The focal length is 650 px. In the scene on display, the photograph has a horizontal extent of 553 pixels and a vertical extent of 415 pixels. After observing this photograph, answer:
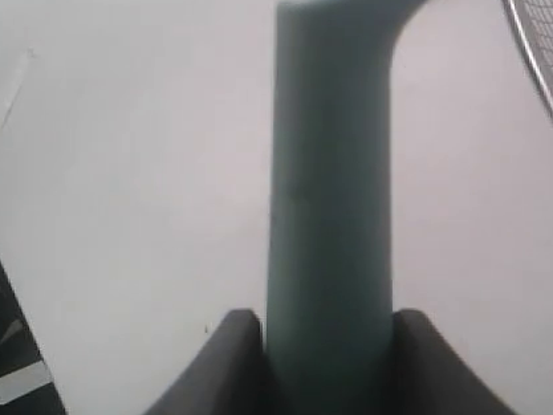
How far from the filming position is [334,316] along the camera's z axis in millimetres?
102

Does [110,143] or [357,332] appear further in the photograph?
[110,143]

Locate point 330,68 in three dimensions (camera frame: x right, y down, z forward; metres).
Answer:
(0.009, -0.022, 0.102)

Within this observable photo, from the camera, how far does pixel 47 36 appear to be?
1.294ft

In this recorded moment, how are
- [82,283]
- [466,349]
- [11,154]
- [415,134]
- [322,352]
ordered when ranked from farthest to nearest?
[11,154] → [82,283] → [415,134] → [466,349] → [322,352]

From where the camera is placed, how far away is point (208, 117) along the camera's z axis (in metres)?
0.332

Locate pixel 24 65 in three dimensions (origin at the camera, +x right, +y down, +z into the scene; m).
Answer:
(-0.149, -0.084, 0.399)

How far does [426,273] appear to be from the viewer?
269 millimetres

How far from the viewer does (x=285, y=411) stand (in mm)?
104

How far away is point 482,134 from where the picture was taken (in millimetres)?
268

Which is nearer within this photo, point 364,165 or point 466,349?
point 364,165

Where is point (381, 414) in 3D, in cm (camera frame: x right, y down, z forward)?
(1.7, 3.3, 10.5)

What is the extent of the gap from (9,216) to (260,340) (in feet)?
1.015

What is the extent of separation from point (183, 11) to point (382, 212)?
27.5 cm

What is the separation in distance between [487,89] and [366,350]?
0.196 metres

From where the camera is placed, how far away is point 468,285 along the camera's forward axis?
0.261m

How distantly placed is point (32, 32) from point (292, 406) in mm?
358

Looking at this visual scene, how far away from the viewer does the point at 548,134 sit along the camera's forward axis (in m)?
0.257

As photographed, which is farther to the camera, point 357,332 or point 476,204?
point 476,204

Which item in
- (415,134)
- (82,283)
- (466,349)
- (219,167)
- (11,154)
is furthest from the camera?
(11,154)

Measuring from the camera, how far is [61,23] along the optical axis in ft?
1.281
